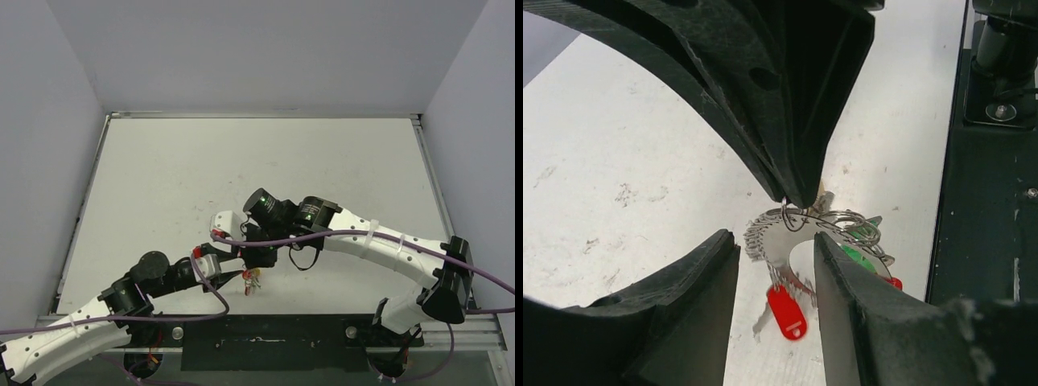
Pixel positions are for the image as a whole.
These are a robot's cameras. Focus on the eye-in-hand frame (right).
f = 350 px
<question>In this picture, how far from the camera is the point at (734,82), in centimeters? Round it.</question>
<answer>9 centimeters</answer>
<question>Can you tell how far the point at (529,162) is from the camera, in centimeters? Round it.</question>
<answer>50 centimeters</answer>
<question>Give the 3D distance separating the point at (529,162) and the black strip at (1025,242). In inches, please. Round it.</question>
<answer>24 inches</answer>
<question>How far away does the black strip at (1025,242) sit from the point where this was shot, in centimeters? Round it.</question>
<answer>30 centimeters</answer>
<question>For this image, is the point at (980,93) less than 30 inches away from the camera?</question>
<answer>yes</answer>
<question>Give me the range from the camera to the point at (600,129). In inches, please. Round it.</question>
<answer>20 inches</answer>
